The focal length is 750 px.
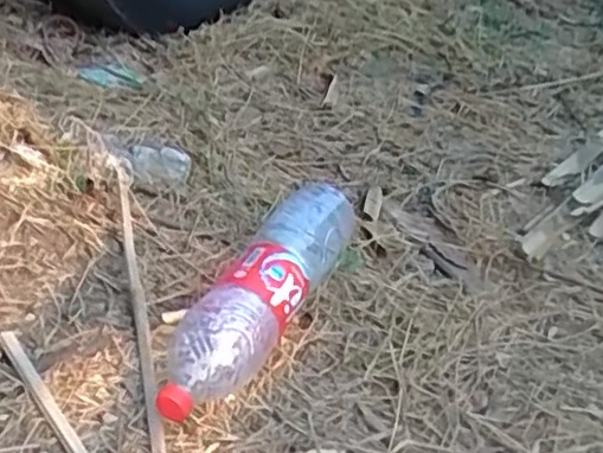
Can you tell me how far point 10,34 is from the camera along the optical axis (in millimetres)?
1179

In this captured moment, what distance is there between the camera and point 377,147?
1.092 metres

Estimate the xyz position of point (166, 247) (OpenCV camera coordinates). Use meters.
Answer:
(-0.152, 0.023, 0.850)

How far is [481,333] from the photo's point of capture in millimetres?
774

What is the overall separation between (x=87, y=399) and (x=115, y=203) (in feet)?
0.877

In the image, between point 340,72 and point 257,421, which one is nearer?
point 257,421

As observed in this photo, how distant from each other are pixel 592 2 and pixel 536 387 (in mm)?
1205

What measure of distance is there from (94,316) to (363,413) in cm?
28.4

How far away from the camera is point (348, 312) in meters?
0.799

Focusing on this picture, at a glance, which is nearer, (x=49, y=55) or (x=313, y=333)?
(x=313, y=333)

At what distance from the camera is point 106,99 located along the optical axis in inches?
42.43

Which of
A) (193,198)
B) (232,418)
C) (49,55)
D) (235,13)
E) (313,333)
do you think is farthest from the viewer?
(235,13)

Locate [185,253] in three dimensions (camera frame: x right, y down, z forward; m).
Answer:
(-0.130, 0.030, 0.844)

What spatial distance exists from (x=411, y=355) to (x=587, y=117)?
620 mm

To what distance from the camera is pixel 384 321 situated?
0.788 metres

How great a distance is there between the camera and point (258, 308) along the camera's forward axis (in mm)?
688

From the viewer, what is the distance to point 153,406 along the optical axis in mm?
669

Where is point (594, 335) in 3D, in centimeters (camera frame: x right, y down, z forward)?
(31.3, 11.6, 80.2)

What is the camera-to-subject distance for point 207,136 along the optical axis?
101.3cm

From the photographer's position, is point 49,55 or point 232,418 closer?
point 232,418

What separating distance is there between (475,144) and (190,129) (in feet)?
1.357

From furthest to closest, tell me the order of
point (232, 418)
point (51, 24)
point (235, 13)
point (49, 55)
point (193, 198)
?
point (235, 13) > point (51, 24) > point (49, 55) > point (193, 198) > point (232, 418)

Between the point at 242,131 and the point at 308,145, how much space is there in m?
0.099
